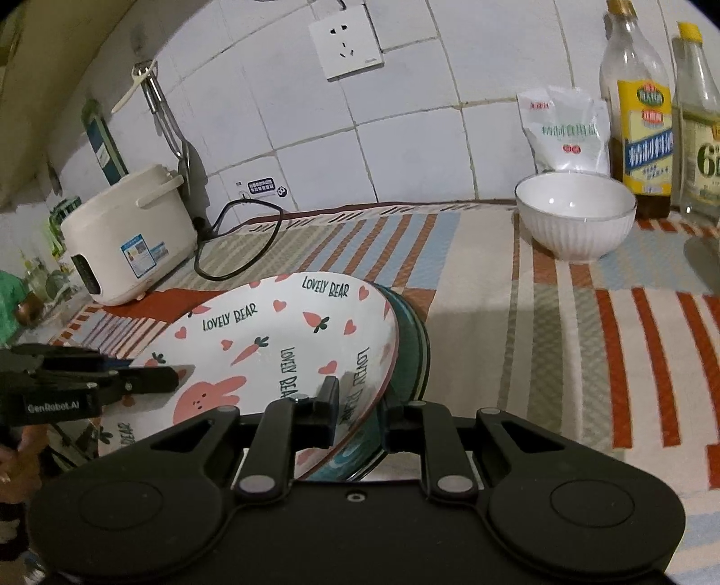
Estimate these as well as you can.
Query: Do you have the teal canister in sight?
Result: No
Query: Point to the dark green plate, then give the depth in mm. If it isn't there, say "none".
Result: (412, 342), 168 mm
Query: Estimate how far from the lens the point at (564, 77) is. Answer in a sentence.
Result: In camera coordinates, the point at (564, 77) has a depth of 262 mm.
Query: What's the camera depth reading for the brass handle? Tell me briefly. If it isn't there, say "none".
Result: none
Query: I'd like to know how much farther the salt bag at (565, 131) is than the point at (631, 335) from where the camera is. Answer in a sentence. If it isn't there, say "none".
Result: From the camera, the salt bag at (565, 131) is more distant than the point at (631, 335) by 113 mm.
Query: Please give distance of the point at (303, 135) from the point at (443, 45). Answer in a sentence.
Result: The estimated distance from the point at (443, 45) to the point at (303, 135) is 254 mm.
